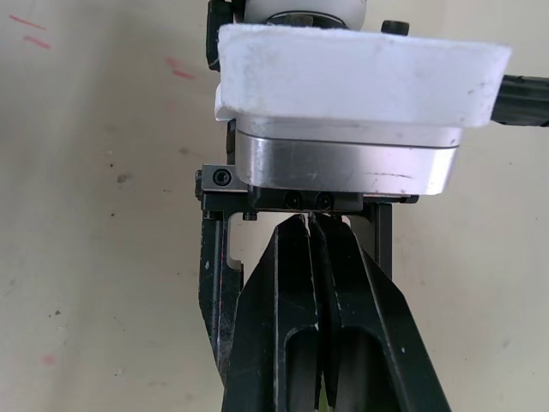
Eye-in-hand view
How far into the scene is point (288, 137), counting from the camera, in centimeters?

~6.6 centimeters.

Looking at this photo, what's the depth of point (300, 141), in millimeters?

~65 millimeters.

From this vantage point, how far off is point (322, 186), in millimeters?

~67 millimeters.

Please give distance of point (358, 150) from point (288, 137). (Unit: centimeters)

~1.4 centimeters.

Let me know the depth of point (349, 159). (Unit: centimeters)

~6.5 centimeters.

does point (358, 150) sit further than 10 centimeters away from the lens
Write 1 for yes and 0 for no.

0

